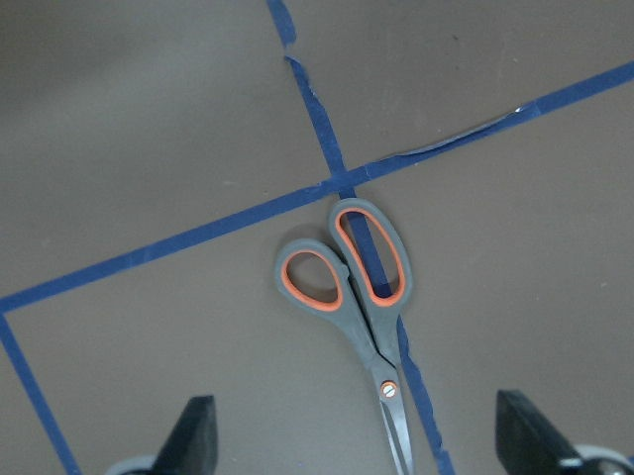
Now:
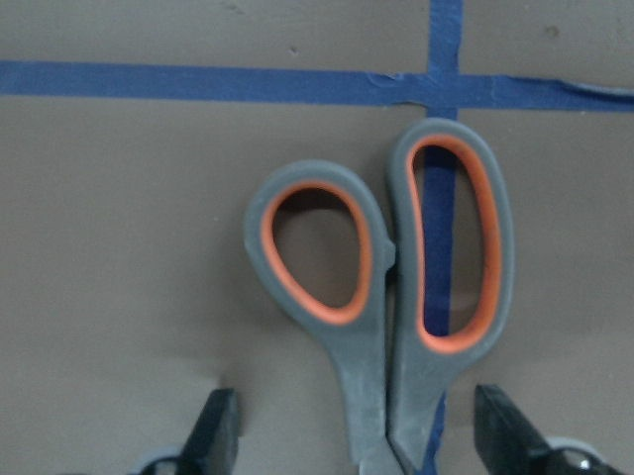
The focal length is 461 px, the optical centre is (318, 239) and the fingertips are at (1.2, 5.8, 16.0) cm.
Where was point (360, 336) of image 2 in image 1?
[346, 311]
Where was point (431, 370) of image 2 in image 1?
[385, 315]
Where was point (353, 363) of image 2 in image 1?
[347, 325]
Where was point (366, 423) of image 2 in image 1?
[365, 350]
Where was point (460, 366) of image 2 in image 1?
[398, 308]
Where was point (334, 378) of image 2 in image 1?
[341, 334]
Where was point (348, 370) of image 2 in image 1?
[346, 329]
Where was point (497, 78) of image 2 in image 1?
[367, 165]
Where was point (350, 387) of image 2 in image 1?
[350, 336]
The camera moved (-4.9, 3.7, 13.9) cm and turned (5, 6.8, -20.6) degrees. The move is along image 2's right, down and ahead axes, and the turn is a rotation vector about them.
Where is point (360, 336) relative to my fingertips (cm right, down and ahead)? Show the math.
Same point in image 1: (346, 311)
Lens distortion: small
With the camera's turn undone = (346, 311) rotated by (-5, -6.8, 20.6) degrees = (257, 348)
Shift in x = 257 - 360 = -103 px
Pixels from centre = 257 - 318 = -61 px
Depth = (focal length * move right - pixels from centre * move ahead) / shift = (461 * (-4.9) - (-61) * 13.9) / (-103) = (-2258.9 - (-847.9)) / (-103) = -1411 / (-103) = 13.7 cm
Right of the camera = (x - centre x) * depth / focal length = (360 - 318) * 13.7 / 461 = 1.2 cm
Down from the camera = (y - centre y) * depth / focal length = (336 - 239) * 13.7 / 461 = 2.9 cm
Offset = (right, down, depth) - fingertips = (1.2, 2.9, 13.7) - (1.2, 5.8, 16.0) = (0.0, -2.9, -2.3) cm
If I closed now, would that point be between the fingertips? no
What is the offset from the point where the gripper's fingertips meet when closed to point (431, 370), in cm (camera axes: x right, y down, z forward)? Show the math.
Same point in image 1: (385, 315)
Lens distortion: small
With the camera's turn undone = (385, 315) rotated by (-5, -6.8, 20.6) degrees = (293, 365)
Shift in x = 293 - 431 = -138 px
Pixels from centre = 293 - 318 = -25 px
Depth = (focal length * move right - pixels from centre * move ahead) / shift = (461 * (-4.9) - (-25) * 13.9) / (-138) = (-2258.9 - (-347.5)) / (-138) = -1911.4 / (-138) = 13.9 cm
Right of the camera = (x - centre x) * depth / focal length = (431 - 318) * 13.9 / 461 = 3.4 cm
Down from the camera = (y - centre y) * depth / focal length = (370 - 239) * 13.9 / 461 = 3.9 cm
Offset = (right, down, depth) - fingertips = (3.4, 3.9, 13.9) - (1.2, 5.8, 16.0) = (2.2, -1.9, -2.1) cm
If I closed now, would that point be between the fingertips? no
